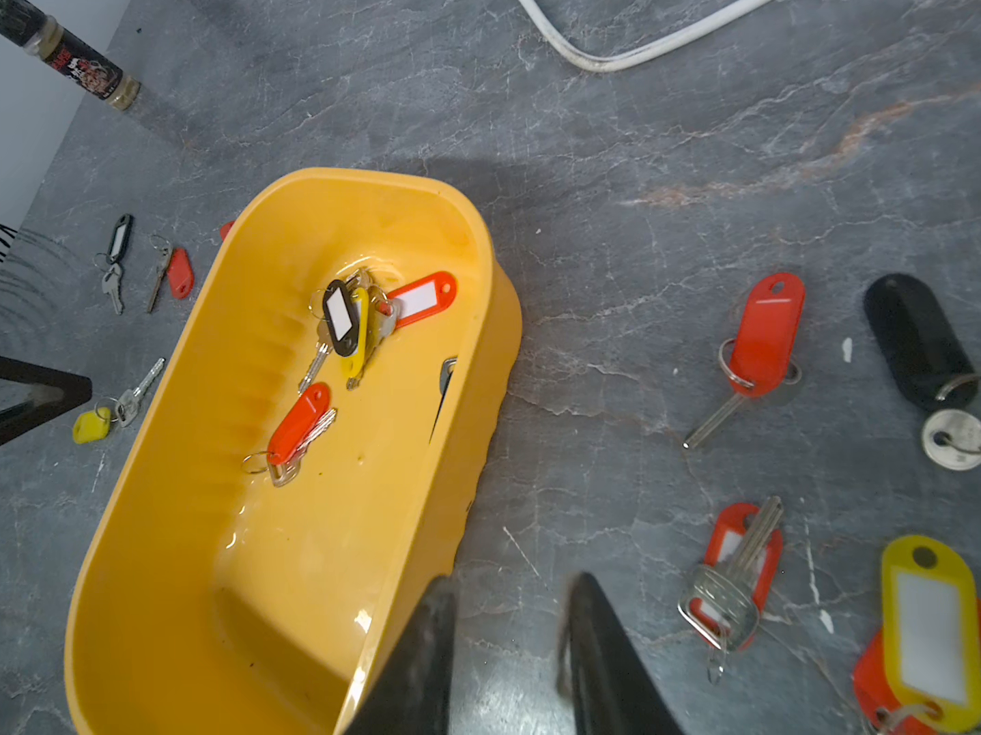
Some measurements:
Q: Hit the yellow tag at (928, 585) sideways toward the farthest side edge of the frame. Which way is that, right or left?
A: Left.
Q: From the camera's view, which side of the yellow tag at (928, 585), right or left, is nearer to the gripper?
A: Left.
